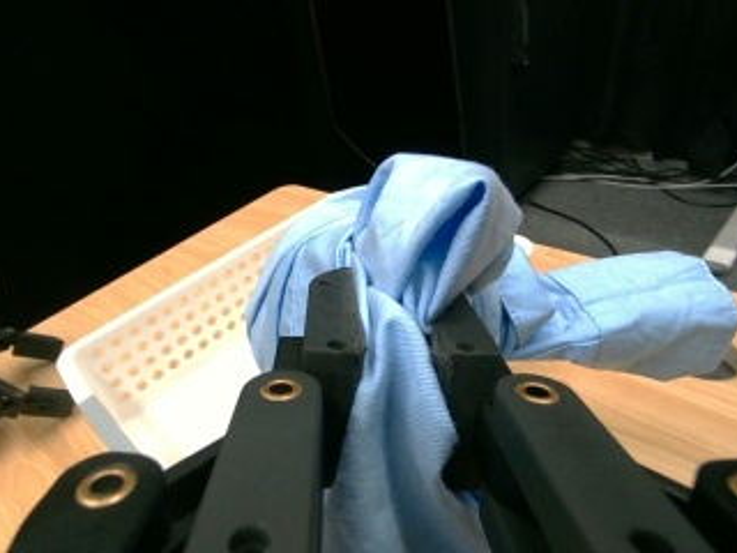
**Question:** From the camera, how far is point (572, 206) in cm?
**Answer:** around 180.8 cm

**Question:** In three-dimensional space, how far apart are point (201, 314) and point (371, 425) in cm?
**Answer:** around 36.0 cm

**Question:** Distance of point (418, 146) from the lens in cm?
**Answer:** around 156.6 cm

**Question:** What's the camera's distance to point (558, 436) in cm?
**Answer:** around 6.3 cm

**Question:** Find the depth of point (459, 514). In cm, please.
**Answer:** around 8.3 cm

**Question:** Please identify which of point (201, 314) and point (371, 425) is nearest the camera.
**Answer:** point (371, 425)

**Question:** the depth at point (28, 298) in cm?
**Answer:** around 94.8 cm

